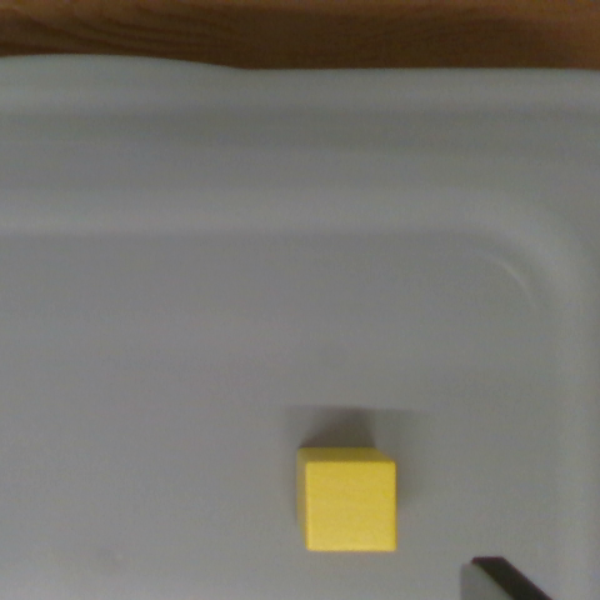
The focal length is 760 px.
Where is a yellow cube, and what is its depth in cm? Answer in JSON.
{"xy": [348, 484], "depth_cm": 36.8}
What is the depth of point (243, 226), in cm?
41.5
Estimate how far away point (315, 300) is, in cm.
41.6
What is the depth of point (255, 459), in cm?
41.5
